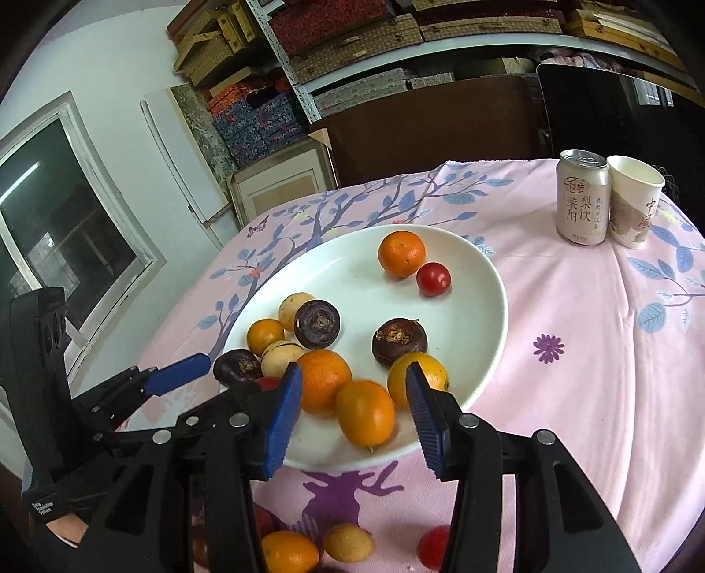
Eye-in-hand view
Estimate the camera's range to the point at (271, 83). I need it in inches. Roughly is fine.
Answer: 43 in
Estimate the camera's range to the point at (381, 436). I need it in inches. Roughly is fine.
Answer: 5 in
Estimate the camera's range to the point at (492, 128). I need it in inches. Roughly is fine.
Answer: 28 in
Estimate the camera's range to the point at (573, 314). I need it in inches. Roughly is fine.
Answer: 7 in
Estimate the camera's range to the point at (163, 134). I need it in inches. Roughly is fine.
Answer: 36 in
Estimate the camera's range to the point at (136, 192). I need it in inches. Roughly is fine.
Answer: 35 in
